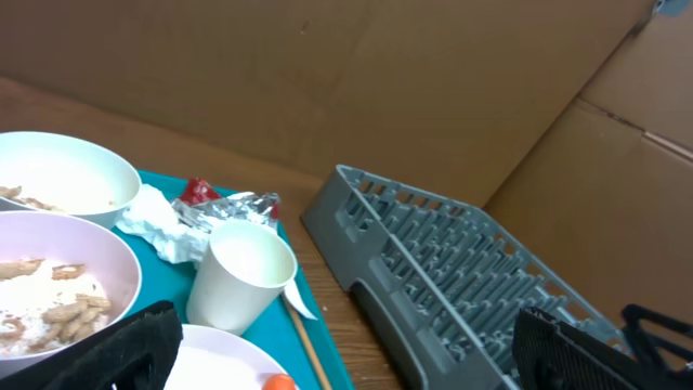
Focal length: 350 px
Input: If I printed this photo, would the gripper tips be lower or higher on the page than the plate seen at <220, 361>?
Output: Higher.
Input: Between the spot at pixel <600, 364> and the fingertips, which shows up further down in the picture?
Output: The spot at pixel <600, 364>.
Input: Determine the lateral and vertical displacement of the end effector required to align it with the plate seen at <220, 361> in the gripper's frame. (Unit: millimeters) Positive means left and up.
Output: +102, -172
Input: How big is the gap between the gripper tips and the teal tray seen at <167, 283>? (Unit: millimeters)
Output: 283
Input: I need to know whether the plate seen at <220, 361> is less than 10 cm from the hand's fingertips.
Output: No.
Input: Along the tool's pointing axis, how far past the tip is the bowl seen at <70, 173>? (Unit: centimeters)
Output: 24.6
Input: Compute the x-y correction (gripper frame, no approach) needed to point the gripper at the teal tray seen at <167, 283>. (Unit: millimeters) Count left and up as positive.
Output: +165, -141
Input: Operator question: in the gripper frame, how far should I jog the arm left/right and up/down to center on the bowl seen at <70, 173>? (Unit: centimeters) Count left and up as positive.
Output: +27.2, -5.9
